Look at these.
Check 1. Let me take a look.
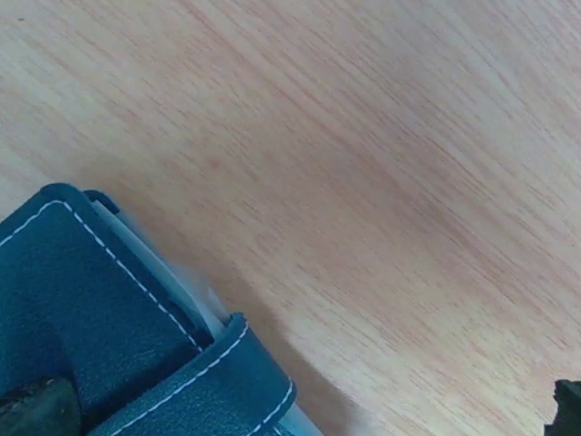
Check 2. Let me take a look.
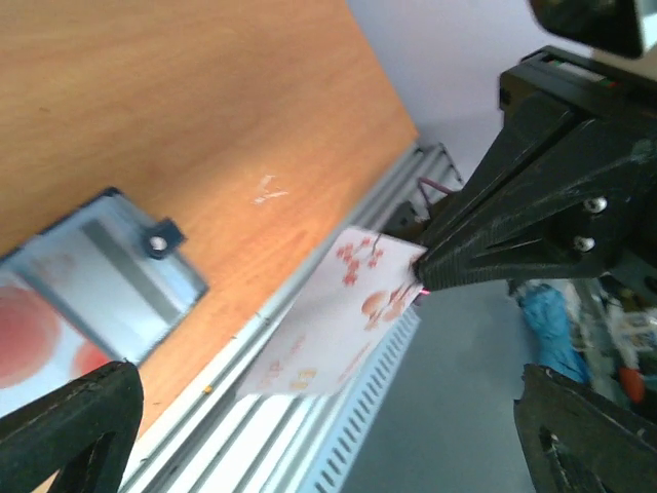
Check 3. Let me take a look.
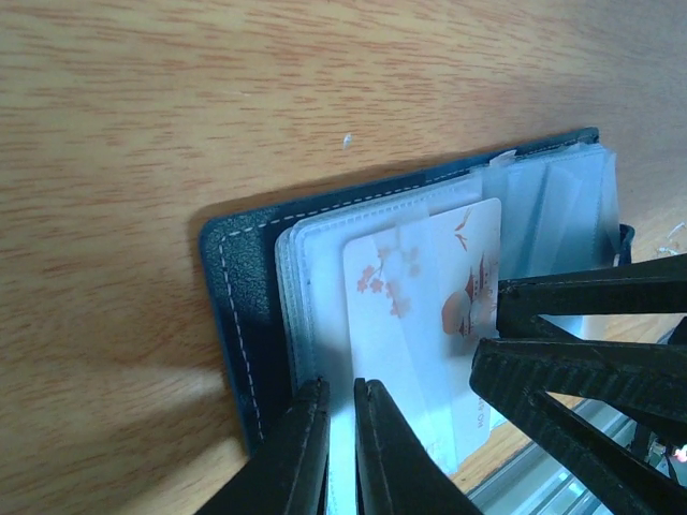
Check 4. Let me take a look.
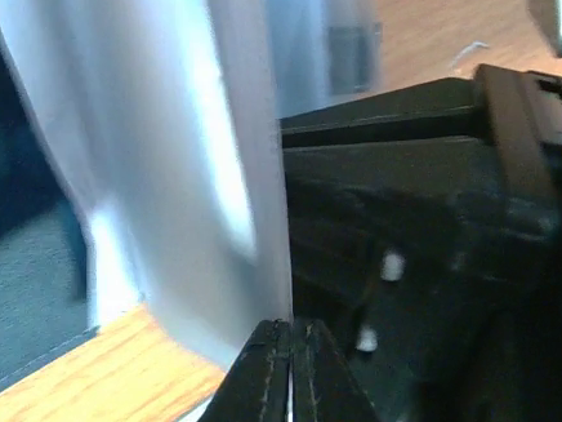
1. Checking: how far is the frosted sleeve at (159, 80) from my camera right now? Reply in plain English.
The frosted sleeve at (159, 80) has a depth from the camera of 109 mm.
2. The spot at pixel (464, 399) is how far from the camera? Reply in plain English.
The spot at pixel (464, 399) is at a depth of 96 mm.
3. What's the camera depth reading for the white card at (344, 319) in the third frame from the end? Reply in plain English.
The white card at (344, 319) in the third frame from the end appears at a camera distance of 151 mm.
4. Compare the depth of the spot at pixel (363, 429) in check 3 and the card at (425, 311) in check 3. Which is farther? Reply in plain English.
Comparing how far the spot at pixel (363, 429) in check 3 and the card at (425, 311) in check 3 are from the camera, the farther is the card at (425, 311) in check 3.
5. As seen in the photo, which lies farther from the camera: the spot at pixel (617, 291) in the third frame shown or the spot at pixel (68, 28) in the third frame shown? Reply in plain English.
Between the spot at pixel (68, 28) in the third frame shown and the spot at pixel (617, 291) in the third frame shown, the one that lies farther from the camera is the spot at pixel (617, 291) in the third frame shown.
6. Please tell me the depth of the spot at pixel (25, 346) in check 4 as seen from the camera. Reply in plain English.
The spot at pixel (25, 346) in check 4 appears at a camera distance of 136 mm.
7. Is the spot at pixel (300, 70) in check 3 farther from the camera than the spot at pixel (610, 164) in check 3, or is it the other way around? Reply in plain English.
Between the spot at pixel (300, 70) in check 3 and the spot at pixel (610, 164) in check 3, the one lying at greater depth is the spot at pixel (610, 164) in check 3.
